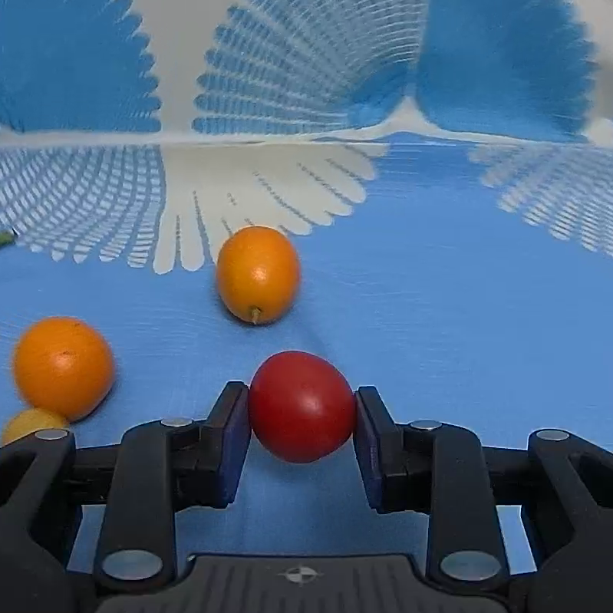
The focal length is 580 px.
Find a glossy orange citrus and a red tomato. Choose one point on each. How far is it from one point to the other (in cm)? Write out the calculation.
Glossy orange citrus: at (63, 362), depth ≈ 18.0 cm
Red tomato: at (301, 403), depth ≈ 12.8 cm
Offset across the image ≈ 8.1 cm
Depth offset = 18.0 − 12.8 = 5.2 cm
Straight-line distance = √(offset across the image² + depth offset²) = √(8.1² + 5.2²) = 9.6 cm
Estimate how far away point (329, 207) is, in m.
0.288
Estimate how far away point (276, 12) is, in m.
0.331
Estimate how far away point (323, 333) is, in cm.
22.3
